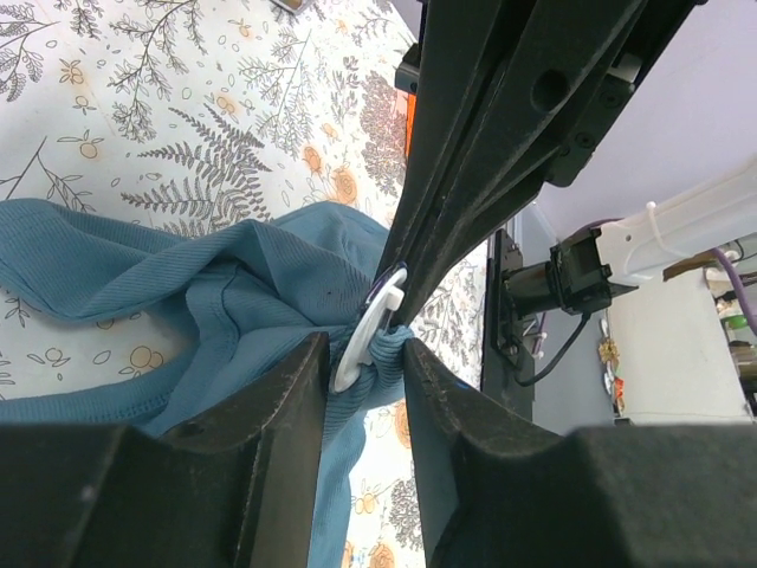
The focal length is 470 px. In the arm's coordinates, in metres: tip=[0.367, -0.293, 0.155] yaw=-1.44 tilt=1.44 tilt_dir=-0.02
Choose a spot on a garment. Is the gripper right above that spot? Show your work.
Garment: pixel (245, 289)
Spot straight below the gripper: (186, 400)
Gap right in the picture ≈ 0.005 m
Gap up in the picture ≈ 0.051 m
Picture right, in the arm's axes = (cos(yaw), sin(yaw)) = (cos(-1.44), sin(-1.44)) = (0.130, -0.991)
Picture up, in the arm's axes = (-sin(yaw), cos(yaw)) = (0.991, 0.130)
Move = gap right * picture right + gap up * picture up = 0.005 * (0.130, -0.991) + 0.051 * (0.991, 0.130) = (0.051, 0.002) m
New position = tip + move = (0.367, -0.293) + (0.051, 0.002) = (0.418, -0.291) m
Distance to move = sqrt(0.051^2 + 0.002^2) = 0.051 m
Lined up (within 0.02 m)? 0.051 >= 0.02, so no
